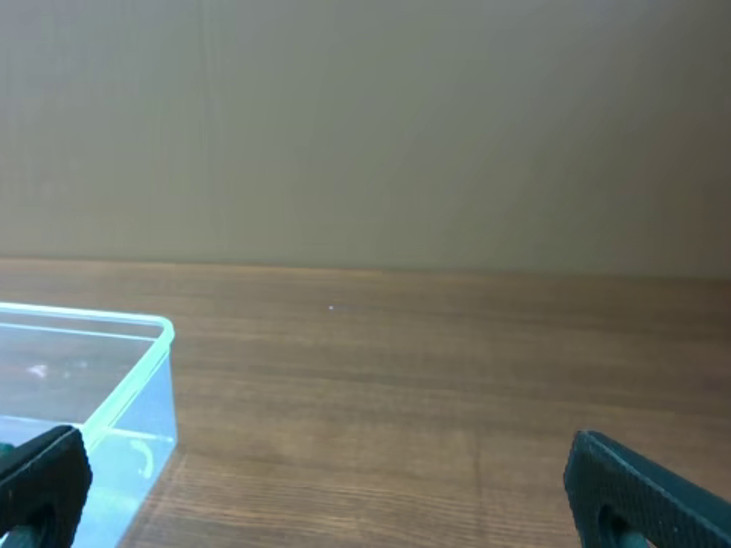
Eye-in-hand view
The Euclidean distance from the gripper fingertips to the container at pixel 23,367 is 35.7 cm.
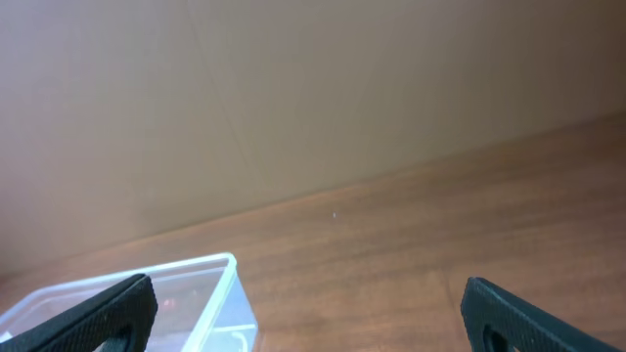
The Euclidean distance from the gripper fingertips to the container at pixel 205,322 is 19.9 cm.
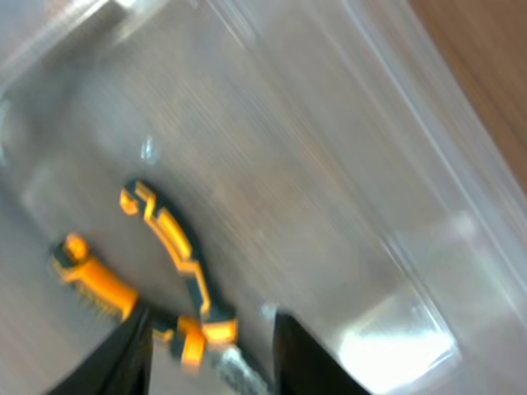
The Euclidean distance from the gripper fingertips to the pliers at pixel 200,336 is 11.8 cm.
